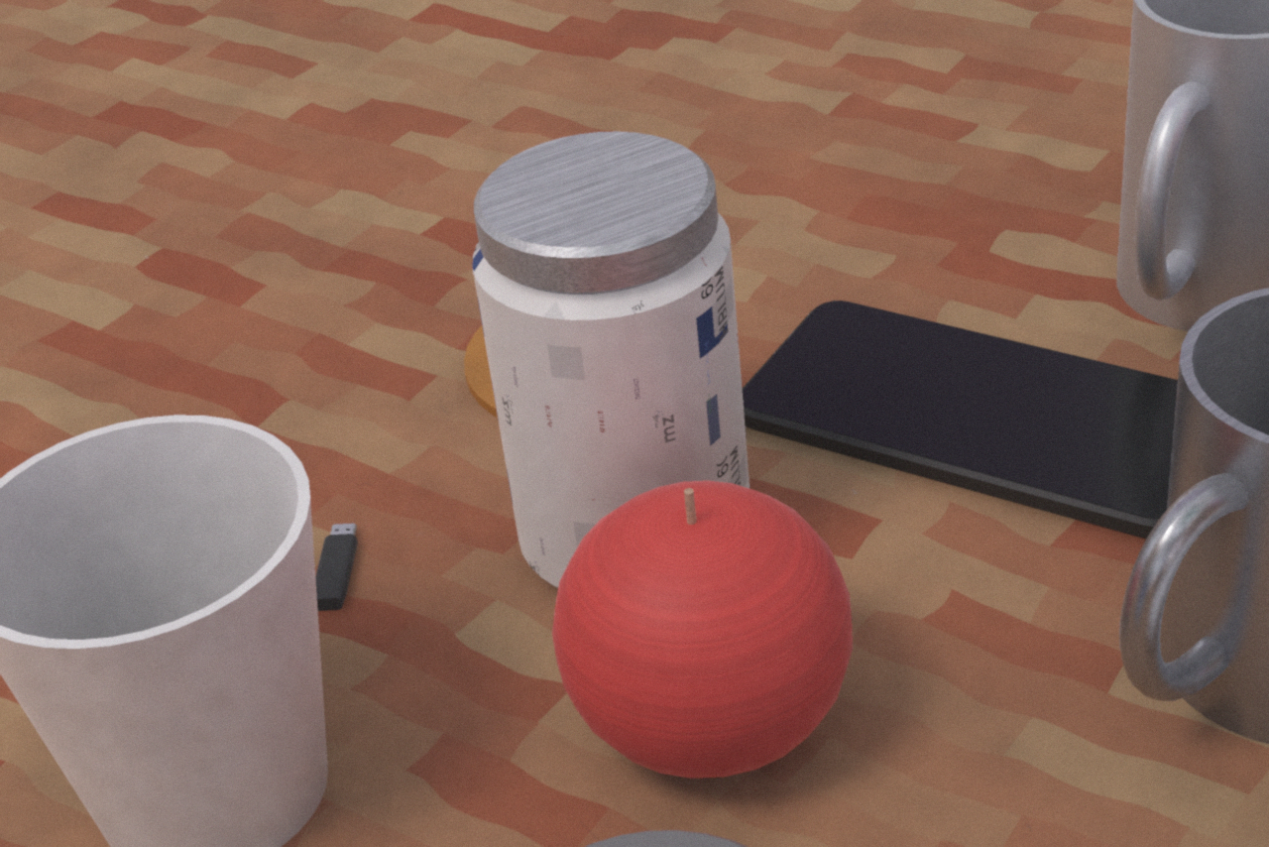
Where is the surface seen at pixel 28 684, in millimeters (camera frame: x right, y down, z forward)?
(-148, 64, 478)

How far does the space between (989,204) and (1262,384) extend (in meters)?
0.24

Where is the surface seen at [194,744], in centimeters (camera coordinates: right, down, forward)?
(-11.0, 8.0, 49.0)

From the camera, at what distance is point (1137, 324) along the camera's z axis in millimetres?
692

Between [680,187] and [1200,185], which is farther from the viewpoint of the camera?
[1200,185]

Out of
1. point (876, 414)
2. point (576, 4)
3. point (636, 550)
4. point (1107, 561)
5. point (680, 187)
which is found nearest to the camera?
point (636, 550)

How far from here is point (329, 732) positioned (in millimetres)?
567

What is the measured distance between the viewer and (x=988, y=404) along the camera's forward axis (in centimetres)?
65.0

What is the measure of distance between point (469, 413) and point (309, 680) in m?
0.19

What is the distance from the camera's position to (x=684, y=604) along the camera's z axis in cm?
49.5

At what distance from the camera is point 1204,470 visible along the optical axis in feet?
1.64

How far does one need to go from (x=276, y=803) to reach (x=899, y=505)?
0.22 metres

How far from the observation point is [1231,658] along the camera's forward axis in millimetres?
520

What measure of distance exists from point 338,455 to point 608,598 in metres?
0.20

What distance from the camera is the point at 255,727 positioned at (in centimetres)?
49.9

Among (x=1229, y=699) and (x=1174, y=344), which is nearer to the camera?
(x=1229, y=699)

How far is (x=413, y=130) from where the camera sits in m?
0.86
